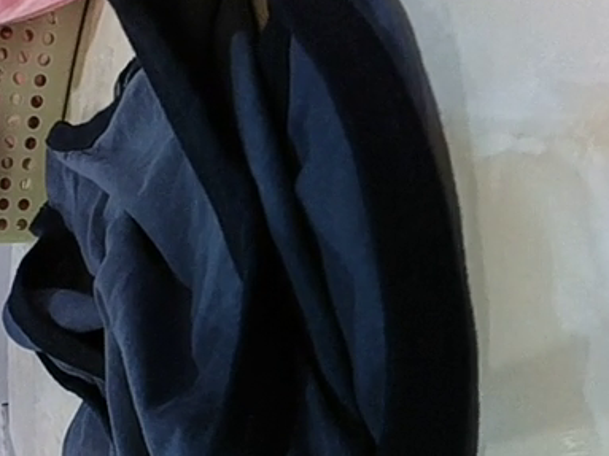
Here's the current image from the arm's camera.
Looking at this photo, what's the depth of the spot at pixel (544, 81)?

85 mm

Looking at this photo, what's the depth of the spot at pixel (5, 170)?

342 mm

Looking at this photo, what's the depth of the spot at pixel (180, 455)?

123 mm

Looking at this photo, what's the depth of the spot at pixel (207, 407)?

130 mm

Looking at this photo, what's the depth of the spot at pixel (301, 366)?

117 mm

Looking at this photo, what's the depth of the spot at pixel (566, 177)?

81 mm

